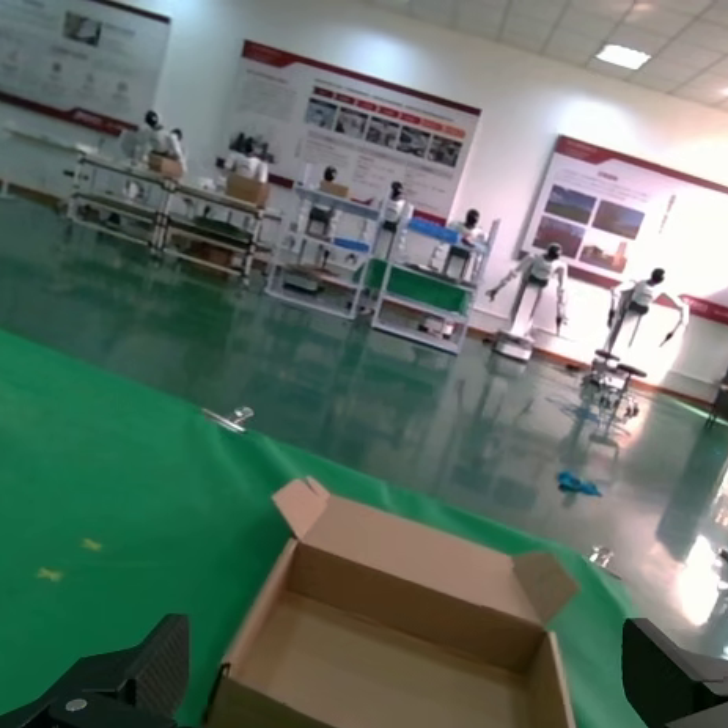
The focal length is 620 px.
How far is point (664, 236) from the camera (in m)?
5.463
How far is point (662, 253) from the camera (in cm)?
548.7
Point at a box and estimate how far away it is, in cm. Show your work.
Location: (246, 189)
Edge pixels: (227, 184), (267, 196)
Apparent size = sqrt((267 - 227)^2 + (196 - 184)^2) = 42 px
True size: about 34.0 cm
Depth = focal length * true size / apparent size = 620 * 34.0 / 42 = 501.9 cm
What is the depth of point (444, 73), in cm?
534.8
